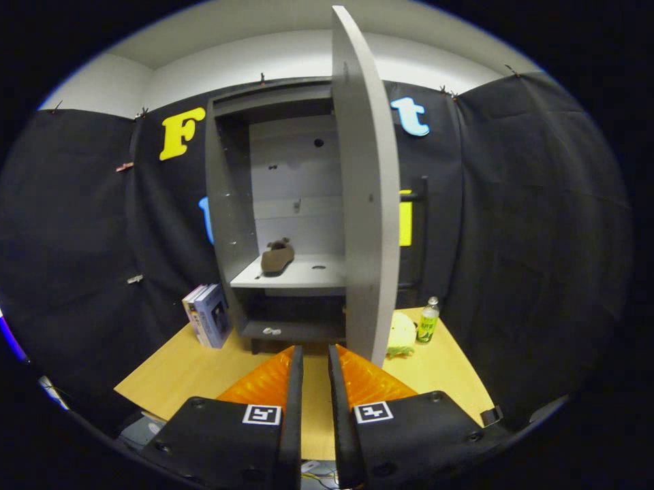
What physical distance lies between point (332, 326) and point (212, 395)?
0.443 metres

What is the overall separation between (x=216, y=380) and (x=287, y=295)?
468 millimetres

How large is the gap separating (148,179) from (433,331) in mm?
1404

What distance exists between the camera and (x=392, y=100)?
32.10 inches

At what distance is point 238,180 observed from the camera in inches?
25.20

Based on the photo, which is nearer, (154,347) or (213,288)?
(213,288)

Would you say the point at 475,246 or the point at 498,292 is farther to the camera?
the point at 475,246

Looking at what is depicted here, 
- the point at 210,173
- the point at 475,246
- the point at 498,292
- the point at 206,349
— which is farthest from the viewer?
the point at 475,246

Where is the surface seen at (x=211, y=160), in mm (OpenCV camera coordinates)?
(-288, -249, 476)

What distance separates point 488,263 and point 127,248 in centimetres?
169.7

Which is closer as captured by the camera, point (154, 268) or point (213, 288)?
point (213, 288)

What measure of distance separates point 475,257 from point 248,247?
0.994m

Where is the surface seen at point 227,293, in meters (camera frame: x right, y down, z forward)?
(-0.272, 0.152, 0.554)

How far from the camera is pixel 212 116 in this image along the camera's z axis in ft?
1.455

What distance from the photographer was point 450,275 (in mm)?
1033

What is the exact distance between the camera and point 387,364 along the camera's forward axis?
0.572m

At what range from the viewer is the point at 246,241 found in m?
0.696

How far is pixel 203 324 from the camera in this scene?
0.617m

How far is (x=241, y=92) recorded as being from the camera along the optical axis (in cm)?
40.8

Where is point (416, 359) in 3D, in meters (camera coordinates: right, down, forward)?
(0.289, 0.408, 0.575)

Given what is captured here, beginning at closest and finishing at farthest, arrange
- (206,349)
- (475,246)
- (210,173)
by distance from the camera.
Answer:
1. (210,173)
2. (206,349)
3. (475,246)

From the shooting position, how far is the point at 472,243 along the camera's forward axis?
0.916m

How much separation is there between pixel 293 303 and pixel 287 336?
20.7 centimetres
